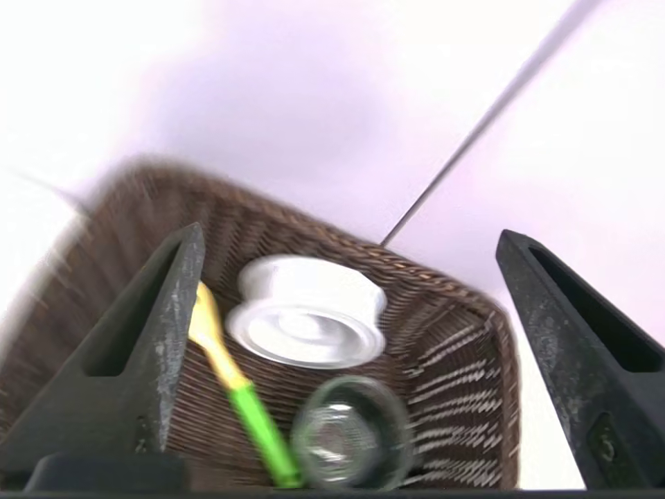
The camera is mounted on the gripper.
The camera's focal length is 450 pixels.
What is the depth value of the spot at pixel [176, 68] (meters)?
0.249 meters
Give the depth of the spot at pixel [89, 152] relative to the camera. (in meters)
0.321 meters
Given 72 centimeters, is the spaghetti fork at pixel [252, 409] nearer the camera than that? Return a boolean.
True
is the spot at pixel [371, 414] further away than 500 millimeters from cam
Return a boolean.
False
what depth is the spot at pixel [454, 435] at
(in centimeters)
32.9 centimeters
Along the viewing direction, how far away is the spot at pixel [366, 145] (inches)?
10.4 inches
